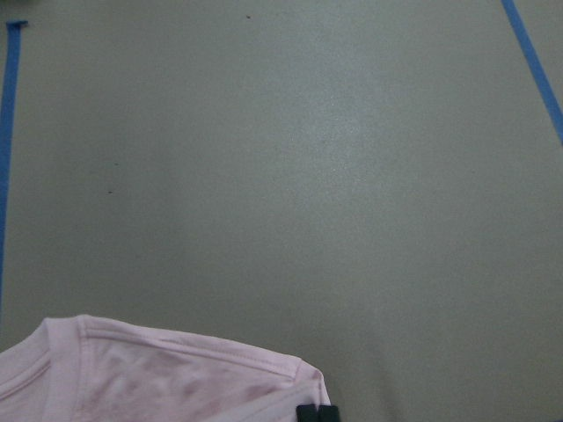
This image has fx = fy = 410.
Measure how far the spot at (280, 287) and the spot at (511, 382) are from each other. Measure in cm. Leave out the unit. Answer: 14.7
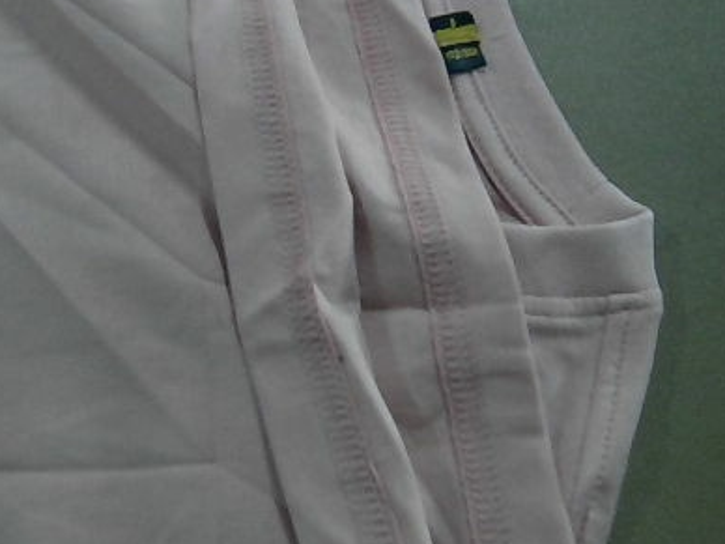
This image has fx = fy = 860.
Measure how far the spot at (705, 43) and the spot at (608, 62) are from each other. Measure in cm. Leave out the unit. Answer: 2.6
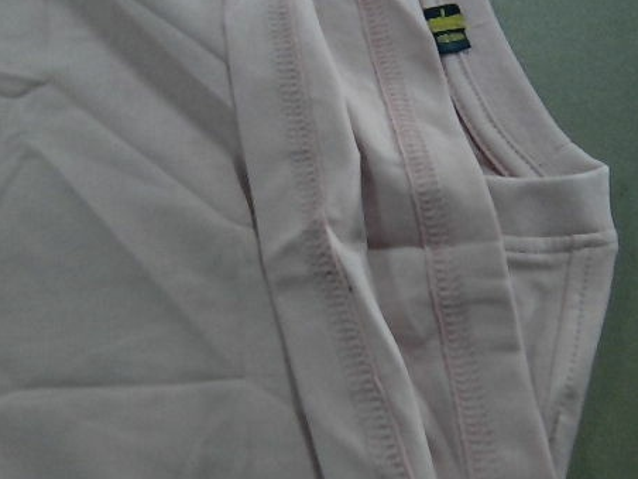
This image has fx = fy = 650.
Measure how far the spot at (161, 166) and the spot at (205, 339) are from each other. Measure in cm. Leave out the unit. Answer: 5.2
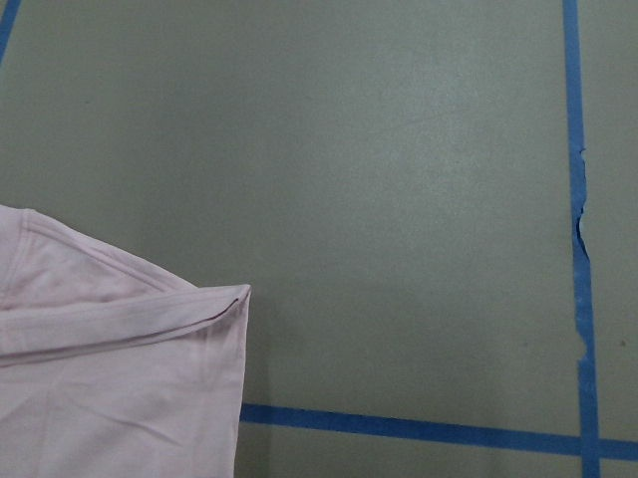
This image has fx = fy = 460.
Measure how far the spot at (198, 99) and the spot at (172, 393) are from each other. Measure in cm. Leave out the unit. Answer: 18.9
